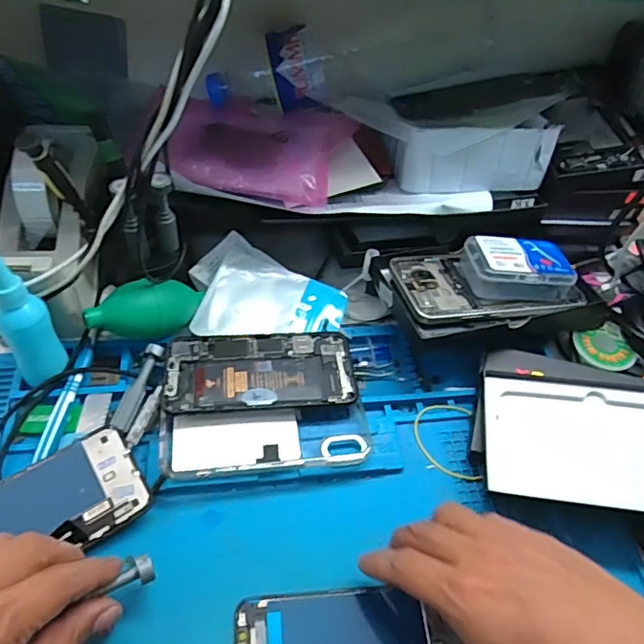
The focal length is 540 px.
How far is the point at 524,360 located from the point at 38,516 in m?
0.388

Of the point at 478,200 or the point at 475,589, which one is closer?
the point at 475,589

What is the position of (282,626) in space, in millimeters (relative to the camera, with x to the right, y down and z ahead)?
(-25, 192, 341)

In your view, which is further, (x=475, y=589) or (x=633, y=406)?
(x=633, y=406)

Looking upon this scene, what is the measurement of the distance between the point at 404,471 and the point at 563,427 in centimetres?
12.2

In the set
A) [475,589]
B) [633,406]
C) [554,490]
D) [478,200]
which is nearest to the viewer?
[475,589]

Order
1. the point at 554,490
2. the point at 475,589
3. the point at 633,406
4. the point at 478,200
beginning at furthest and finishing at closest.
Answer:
the point at 478,200, the point at 633,406, the point at 554,490, the point at 475,589

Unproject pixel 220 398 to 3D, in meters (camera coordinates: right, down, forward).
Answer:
(-0.077, 0.058, 0.408)

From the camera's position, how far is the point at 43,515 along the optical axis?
1.196ft

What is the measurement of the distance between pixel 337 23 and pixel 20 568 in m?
0.470

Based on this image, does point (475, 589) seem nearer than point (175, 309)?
Yes

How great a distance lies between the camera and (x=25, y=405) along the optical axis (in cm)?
41.4

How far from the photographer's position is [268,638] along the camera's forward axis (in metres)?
0.336

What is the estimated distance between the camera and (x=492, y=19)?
0.482m

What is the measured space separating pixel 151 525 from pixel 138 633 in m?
0.065

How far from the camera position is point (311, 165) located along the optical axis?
459 mm

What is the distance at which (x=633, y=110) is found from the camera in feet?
1.769

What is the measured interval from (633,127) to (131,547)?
1.907ft

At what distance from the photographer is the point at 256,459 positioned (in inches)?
15.46

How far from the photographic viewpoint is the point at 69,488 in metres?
0.374

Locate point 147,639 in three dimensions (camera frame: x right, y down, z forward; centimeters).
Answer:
(-10.7, 19.5, 33.0)

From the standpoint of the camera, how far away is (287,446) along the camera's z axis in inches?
15.80

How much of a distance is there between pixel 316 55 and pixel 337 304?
0.227 meters
